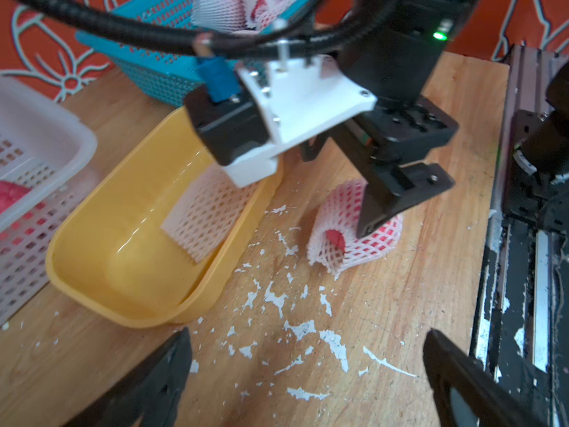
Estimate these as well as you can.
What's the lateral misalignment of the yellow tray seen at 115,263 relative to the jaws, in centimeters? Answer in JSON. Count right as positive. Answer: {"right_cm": -21.8}
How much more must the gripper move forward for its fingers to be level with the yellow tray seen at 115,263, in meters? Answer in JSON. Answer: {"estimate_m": 0.152}
